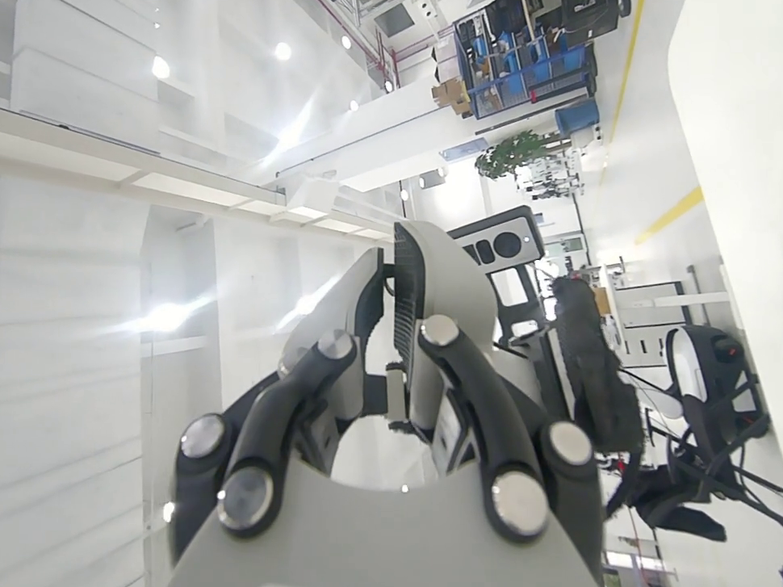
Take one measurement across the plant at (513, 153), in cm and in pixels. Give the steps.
Real span ~ 109.3 cm
Opposite edges: (480, 173), (542, 136)
Span in pixels = sqrt((542 - 480)**2 + (173 - 136)**2) = 72 px
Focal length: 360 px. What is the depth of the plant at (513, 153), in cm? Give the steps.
Depth = focal length * real span / span in pixels = 360 * 109.3 / 72 = 546.5 cm
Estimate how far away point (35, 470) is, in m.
3.500
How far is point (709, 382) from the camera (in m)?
2.072
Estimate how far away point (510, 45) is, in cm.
438.9
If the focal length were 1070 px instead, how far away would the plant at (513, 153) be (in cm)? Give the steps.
Depth = focal length * real span / span in pixels = 1070 * 109.3 / 72 = 1624.3 cm
